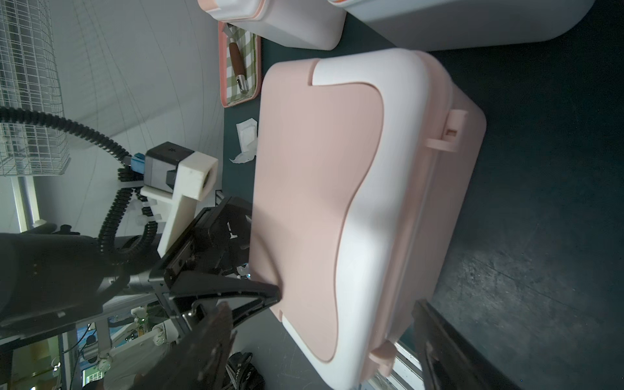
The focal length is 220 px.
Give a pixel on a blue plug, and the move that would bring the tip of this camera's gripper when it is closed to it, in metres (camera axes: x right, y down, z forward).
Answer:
[137, 161], offset (-0.153, -0.074, 0.090)

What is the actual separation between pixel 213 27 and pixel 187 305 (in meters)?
0.678

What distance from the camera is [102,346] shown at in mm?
670

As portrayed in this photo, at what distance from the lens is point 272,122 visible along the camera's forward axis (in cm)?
18.8

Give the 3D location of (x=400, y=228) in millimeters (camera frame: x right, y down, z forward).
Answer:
(47, 19, 123)

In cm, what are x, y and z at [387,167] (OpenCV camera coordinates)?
(3.7, -1.2, 11.5)

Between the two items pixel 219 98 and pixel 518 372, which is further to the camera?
pixel 219 98

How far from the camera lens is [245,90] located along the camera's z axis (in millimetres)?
523

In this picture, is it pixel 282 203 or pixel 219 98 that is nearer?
pixel 282 203

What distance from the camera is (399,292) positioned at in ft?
0.462

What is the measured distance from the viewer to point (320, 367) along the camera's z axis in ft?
0.554

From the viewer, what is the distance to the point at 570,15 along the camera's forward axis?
14.3 cm

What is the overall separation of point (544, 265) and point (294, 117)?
0.237 metres

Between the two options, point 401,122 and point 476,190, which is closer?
point 401,122

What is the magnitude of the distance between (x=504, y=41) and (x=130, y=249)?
0.371 metres

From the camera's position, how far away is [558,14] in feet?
0.461

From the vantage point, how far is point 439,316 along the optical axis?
3.16 inches

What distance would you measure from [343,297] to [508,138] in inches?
7.79
